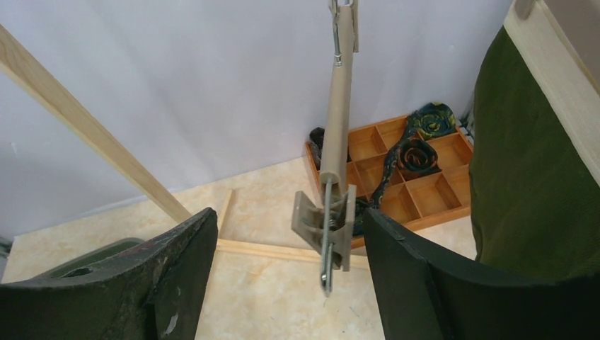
The spot at [532, 244] or the spot at [297, 141]: which one is nearer the camera?
=> The spot at [532, 244].
Report the depth value at the spot at [442, 292]. A rough figure will do.
=> 71 mm.
Would you say the spot at [365, 55] lies more than 1000 mm from where the camera is? Answer yes or no.
=> No.
distance camera the spot at [326, 76]
A rough figure will do.
=> 593 mm.
depth from camera for the spot at [550, 256]
A rough figure will do.
=> 236 mm.
Let me check the distance from the spot at [365, 55] to the spot at [297, 141]. A rough figure will do.
=> 243 mm.
